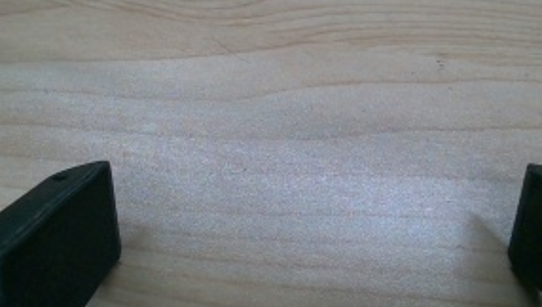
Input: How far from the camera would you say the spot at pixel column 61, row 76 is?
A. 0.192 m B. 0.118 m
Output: B
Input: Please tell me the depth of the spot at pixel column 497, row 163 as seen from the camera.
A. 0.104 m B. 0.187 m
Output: A
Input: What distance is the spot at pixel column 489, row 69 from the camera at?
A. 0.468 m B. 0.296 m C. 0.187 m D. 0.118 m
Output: D
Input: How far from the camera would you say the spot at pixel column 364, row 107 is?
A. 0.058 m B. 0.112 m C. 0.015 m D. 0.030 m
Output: B
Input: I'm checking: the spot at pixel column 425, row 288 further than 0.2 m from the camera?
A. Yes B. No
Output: B
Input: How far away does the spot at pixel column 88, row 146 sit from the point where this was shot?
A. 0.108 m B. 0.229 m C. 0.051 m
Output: A
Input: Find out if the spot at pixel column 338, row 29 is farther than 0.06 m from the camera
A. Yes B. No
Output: A
